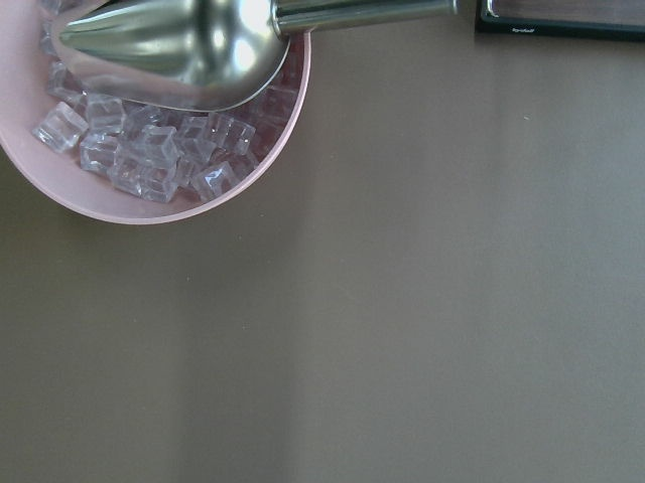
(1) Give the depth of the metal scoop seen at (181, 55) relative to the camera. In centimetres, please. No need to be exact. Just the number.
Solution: 26
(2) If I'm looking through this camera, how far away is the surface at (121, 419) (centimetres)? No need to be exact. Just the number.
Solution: 37
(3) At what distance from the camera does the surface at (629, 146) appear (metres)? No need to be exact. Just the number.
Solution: 0.35
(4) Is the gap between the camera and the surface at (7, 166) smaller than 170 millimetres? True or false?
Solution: False
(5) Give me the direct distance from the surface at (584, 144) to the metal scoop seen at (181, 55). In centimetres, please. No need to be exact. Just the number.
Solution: 29
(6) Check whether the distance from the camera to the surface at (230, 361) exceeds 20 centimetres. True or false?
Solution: True
